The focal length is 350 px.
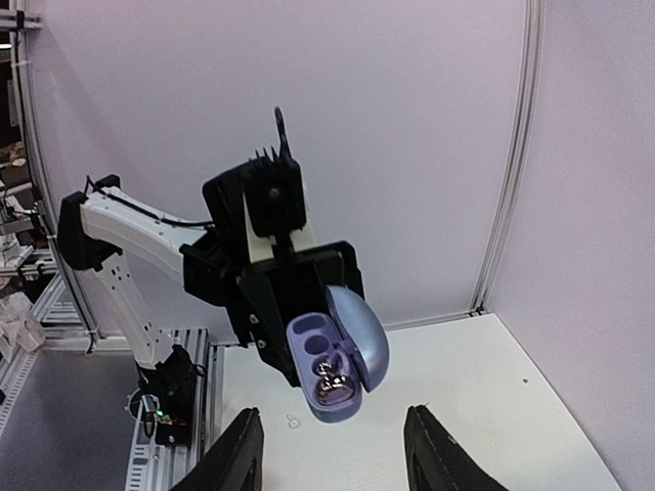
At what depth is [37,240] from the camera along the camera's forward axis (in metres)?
1.02

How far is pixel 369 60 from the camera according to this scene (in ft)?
1.89

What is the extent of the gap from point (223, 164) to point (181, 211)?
130mm

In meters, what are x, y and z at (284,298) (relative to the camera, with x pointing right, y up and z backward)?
(-0.031, -0.037, -0.241)

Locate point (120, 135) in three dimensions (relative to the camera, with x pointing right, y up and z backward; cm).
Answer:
(-38.9, 20.3, -55.0)

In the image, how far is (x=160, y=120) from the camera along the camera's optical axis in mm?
555

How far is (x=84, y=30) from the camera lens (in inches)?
17.14

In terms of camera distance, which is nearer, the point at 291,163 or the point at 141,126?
the point at 291,163

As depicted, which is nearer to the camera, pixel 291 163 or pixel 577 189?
pixel 291 163

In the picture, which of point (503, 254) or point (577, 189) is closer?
point (577, 189)

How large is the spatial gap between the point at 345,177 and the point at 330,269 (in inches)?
18.63

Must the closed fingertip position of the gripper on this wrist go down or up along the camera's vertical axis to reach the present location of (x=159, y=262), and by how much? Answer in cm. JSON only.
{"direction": "up", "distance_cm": 3.2}

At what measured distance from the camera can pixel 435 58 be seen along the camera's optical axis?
1.937ft

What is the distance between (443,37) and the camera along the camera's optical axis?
570mm

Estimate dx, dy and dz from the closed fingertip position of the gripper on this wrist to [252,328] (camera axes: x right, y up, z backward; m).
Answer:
(-0.056, -0.007, -0.147)

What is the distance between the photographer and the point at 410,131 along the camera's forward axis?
658 millimetres

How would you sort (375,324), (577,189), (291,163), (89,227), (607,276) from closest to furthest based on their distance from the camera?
(375,324)
(291,163)
(89,227)
(607,276)
(577,189)

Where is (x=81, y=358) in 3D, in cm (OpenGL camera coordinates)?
(-59.4, -27.3, -66.1)

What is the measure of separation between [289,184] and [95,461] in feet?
2.09

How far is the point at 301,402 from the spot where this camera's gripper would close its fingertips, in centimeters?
59.4

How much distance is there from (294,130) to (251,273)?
44.9cm

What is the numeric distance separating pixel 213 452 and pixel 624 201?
2.184 feet

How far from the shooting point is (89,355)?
677 millimetres

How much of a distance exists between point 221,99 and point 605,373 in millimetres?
874

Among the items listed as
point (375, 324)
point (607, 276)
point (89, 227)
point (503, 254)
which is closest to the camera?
point (375, 324)

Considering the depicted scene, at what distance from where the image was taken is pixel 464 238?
81.4 cm

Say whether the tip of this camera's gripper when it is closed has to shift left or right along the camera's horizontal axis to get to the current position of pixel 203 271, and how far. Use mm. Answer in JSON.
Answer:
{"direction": "left", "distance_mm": 129}
